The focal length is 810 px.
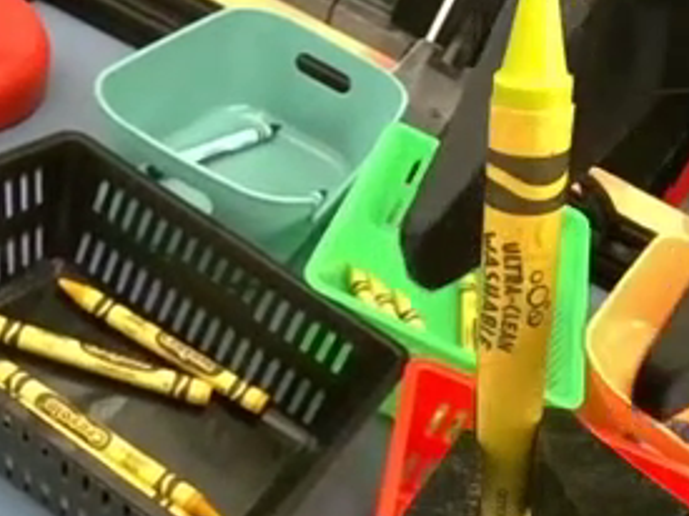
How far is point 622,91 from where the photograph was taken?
130 mm

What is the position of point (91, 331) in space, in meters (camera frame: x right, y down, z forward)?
(-0.093, 0.028, 0.307)

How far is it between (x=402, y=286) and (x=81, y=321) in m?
0.15

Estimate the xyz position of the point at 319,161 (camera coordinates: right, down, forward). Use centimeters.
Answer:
(-1.3, -5.2, 45.1)

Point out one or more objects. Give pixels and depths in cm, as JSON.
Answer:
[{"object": "yellow crayon", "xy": [509, 246], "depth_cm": 8.7}]

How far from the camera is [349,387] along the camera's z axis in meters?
0.29

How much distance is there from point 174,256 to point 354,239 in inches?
4.50

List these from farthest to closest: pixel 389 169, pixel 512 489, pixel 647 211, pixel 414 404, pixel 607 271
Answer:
1. pixel 647 211
2. pixel 607 271
3. pixel 389 169
4. pixel 414 404
5. pixel 512 489

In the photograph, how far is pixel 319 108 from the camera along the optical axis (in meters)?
0.45

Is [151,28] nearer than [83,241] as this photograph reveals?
No

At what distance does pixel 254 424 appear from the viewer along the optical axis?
299 millimetres

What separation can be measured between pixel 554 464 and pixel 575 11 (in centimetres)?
6.0

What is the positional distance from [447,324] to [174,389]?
0.485 feet

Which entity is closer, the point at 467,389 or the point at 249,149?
the point at 467,389

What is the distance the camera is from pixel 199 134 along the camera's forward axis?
0.43 metres

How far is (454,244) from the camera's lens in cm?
10.1

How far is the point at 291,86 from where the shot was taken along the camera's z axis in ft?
1.48

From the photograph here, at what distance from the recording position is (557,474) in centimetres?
7.9
